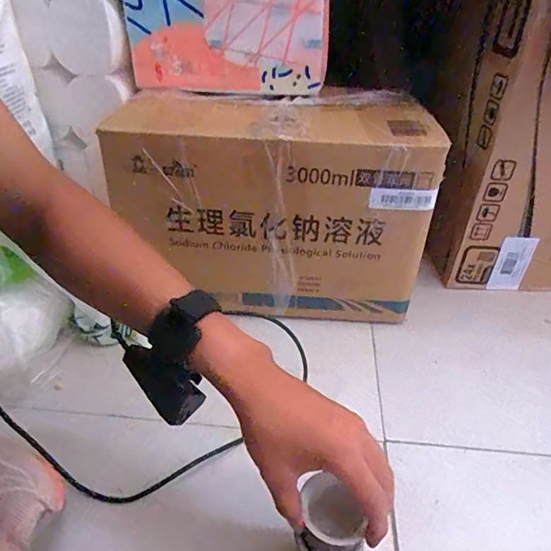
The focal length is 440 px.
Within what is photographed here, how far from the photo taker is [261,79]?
1.998 ft

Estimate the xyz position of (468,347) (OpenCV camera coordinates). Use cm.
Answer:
(26.8, 10.1, 60.9)

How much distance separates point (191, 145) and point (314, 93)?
0.218m

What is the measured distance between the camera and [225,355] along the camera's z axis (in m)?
0.315

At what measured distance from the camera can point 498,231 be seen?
648 millimetres

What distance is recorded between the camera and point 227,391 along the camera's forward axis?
0.312m

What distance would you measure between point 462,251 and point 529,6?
32.8 cm

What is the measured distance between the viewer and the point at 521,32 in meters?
0.509

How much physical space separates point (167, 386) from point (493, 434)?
373 mm

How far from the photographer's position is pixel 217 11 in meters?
0.566

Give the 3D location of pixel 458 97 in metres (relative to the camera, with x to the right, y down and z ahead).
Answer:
(0.259, -0.253, 0.621)

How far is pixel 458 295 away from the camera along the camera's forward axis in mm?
701

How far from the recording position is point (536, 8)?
48.0 cm

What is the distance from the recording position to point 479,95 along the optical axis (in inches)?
22.93

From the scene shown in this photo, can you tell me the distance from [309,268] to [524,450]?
319mm

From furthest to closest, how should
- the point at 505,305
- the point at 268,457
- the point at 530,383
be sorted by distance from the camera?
1. the point at 505,305
2. the point at 530,383
3. the point at 268,457

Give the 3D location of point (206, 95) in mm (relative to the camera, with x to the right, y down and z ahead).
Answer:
(-98, -257, 625)

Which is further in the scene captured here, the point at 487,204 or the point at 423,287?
the point at 423,287

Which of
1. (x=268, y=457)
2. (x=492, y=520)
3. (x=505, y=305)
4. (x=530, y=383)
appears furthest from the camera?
(x=505, y=305)

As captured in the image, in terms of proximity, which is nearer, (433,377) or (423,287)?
(433,377)

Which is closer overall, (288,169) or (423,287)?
(288,169)

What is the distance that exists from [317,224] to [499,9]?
328 millimetres
